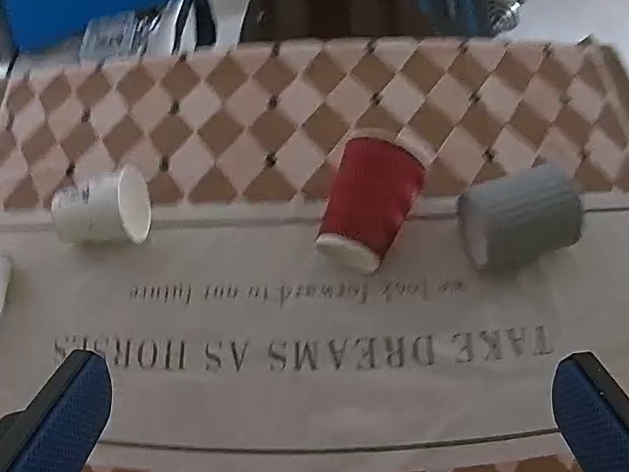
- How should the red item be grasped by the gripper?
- Gently around its sides, without crushing
- Please estimate the real-world length of the red cup seen at (370, 204), taking its longest visible dimension. Answer in cm.
- 11.7 cm.
- From this photo, how wide is the red cup seen at (370, 204) (cm)?
- 7.5 cm.
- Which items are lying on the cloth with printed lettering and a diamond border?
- Red, white and grey cups
- Report the point-to-point distance between the grey ribbed cup seen at (519, 217) and the red cup seen at (370, 204). Answer in cm.
- 13.3 cm.
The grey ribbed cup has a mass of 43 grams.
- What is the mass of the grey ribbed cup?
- The grey ribbed cup has a mass of 43 grams.
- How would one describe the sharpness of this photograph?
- The photograph is somewhat blurry, with soft edges and little fine detail.
